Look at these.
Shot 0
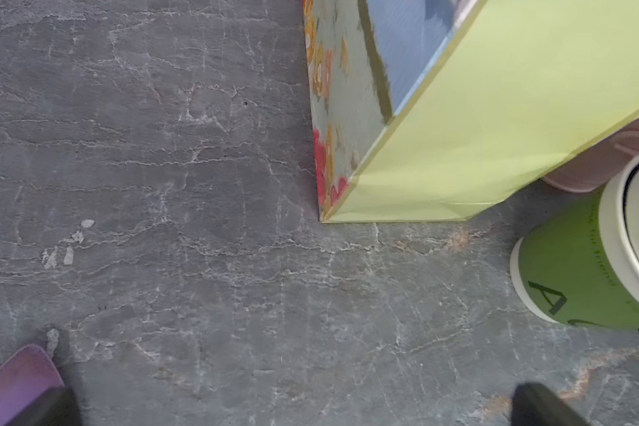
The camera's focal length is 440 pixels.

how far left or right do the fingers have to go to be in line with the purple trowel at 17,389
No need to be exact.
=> 6 inches left.
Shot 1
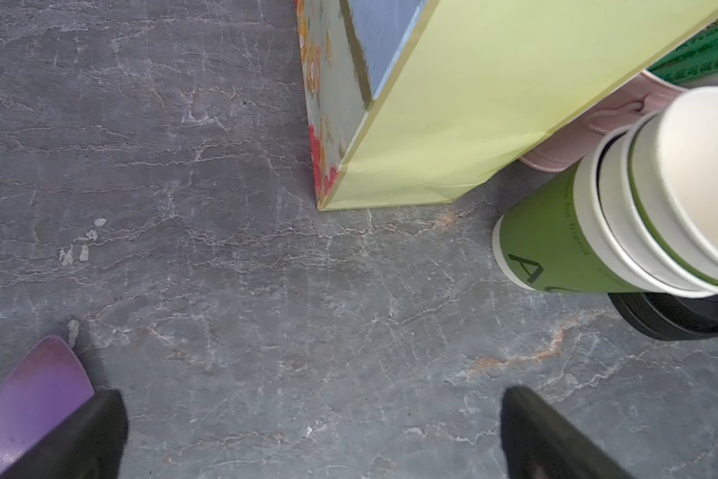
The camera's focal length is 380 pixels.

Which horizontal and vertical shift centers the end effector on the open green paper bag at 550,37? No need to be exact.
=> 3 inches right, 3 inches up.
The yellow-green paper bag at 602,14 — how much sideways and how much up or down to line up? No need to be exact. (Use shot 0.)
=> 4 inches right, 3 inches up.
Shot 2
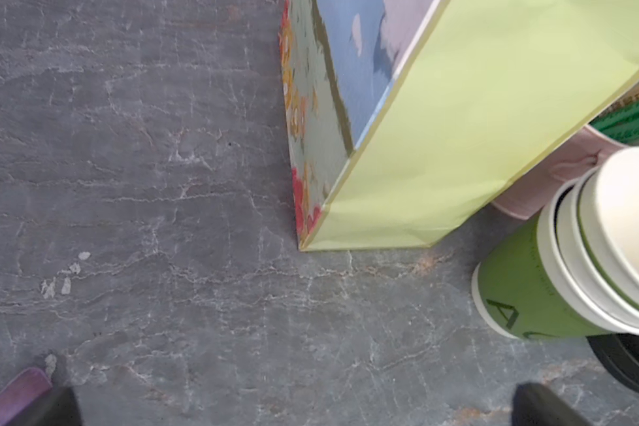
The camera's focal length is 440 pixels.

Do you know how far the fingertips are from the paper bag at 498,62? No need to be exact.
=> 6 inches.
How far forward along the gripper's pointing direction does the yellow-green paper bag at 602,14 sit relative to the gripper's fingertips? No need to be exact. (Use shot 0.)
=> 3 inches.
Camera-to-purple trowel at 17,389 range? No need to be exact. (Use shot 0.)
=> 9 inches.
